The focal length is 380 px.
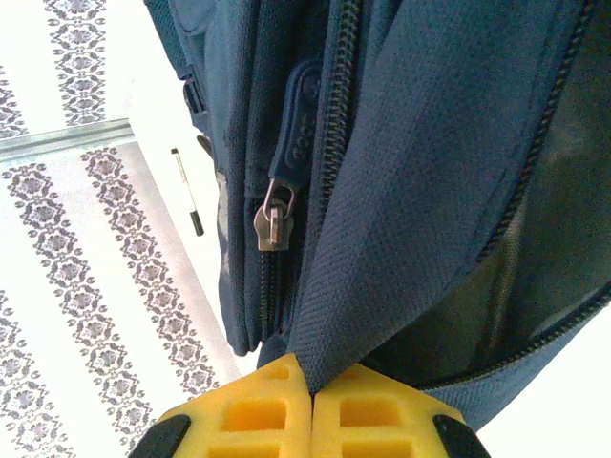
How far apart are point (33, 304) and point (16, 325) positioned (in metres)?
0.041

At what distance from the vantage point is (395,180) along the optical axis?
0.072 meters

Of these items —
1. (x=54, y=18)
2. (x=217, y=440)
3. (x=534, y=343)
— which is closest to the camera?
(x=217, y=440)

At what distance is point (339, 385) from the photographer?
7.4 cm

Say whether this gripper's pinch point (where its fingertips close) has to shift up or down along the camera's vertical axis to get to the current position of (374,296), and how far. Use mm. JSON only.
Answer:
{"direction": "up", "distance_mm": 23}

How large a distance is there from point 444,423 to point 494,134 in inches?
2.09

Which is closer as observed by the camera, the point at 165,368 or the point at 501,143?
the point at 501,143

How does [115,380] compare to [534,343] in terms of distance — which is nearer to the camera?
[534,343]

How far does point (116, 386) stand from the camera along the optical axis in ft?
2.294

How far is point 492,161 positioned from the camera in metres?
0.073

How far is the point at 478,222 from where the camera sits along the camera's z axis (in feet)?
0.249

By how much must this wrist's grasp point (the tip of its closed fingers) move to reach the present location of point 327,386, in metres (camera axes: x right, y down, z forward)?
(0.004, -0.005, -0.020)

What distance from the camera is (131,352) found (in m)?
0.723

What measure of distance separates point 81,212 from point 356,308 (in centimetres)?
80.3

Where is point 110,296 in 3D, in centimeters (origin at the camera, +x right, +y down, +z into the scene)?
(-38.1, 12.3, 72.8)

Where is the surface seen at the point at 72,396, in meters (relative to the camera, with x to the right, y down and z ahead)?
(-0.418, 0.292, 0.664)

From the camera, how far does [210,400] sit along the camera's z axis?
0.069 meters

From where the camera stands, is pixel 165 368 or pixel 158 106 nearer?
pixel 158 106

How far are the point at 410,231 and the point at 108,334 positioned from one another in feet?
2.547

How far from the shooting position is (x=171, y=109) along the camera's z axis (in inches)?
20.94

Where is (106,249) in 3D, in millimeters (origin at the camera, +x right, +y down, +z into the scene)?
(-396, 33, 742)

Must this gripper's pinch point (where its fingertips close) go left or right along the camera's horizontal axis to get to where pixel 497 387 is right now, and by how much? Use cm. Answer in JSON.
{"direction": "right", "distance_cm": 4.7}

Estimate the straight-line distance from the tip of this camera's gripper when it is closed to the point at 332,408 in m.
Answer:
0.028

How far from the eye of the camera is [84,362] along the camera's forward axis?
68.4cm

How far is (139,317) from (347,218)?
76.8 cm

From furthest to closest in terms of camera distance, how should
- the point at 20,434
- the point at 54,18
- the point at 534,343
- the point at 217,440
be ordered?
1. the point at 20,434
2. the point at 54,18
3. the point at 534,343
4. the point at 217,440

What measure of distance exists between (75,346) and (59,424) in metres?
0.129
